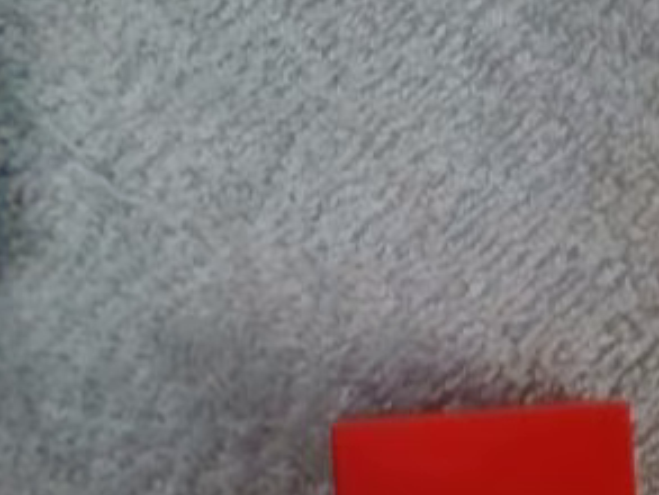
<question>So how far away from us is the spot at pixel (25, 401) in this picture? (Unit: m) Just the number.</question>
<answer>0.22</answer>
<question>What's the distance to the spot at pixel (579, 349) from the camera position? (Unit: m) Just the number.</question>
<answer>0.22</answer>
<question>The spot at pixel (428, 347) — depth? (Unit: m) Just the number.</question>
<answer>0.22</answer>
